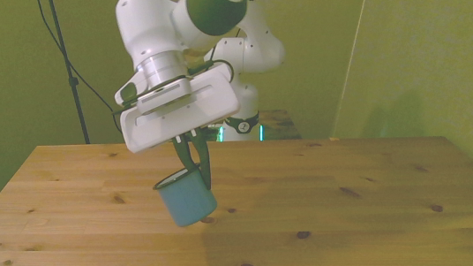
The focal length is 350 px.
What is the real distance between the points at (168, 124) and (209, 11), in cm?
18.1
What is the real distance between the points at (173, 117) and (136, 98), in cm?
6.8
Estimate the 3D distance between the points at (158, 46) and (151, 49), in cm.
1.2
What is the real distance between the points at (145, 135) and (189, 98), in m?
0.10
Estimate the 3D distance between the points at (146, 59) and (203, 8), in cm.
11.4
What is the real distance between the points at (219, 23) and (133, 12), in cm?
13.6
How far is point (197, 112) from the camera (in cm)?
55.3
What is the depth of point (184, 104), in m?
0.56
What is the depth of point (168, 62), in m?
0.54
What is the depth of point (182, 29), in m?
0.57
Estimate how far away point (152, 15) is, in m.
0.54
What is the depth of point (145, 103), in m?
0.56
